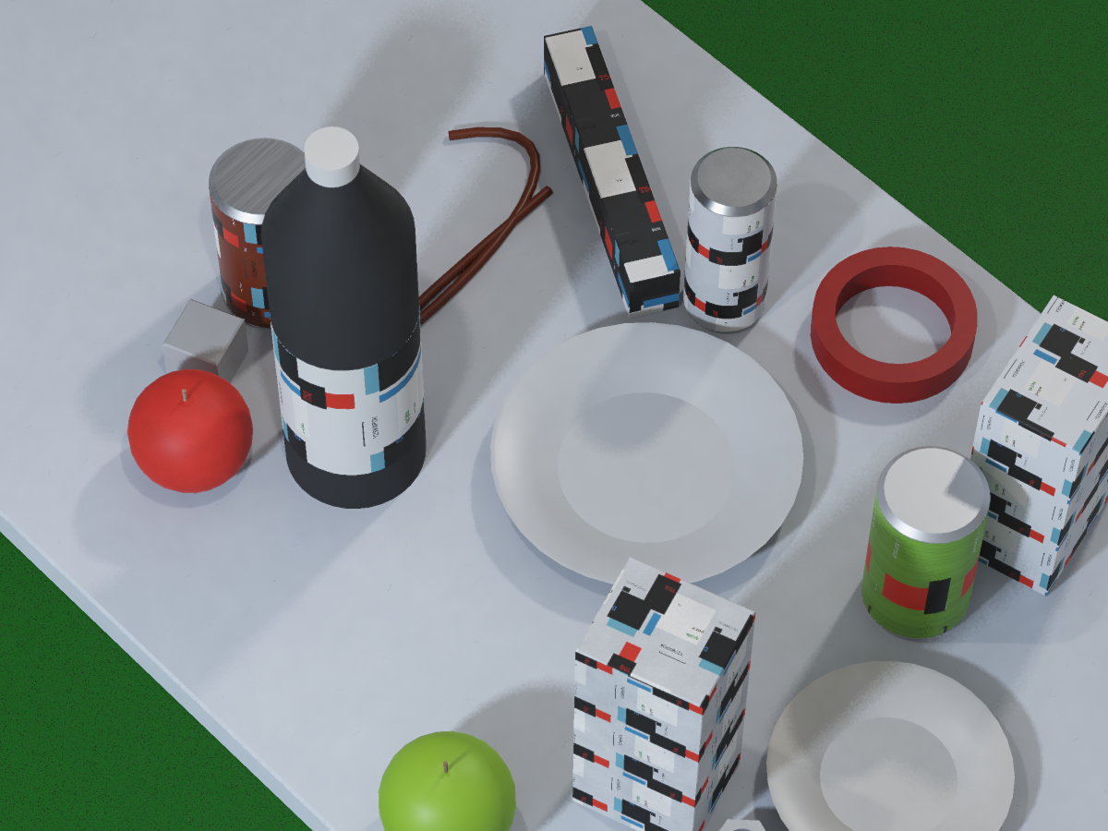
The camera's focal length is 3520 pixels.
Give the 3D distance separating the box at pixel <660, 701> and point <1013, 394>.
0.3 m
Estimate the distance between the camera and the box at pixel <660, 701>.
1.9 m
How far into the scene is point <394, 400>, counting from the camera?
2.1 m
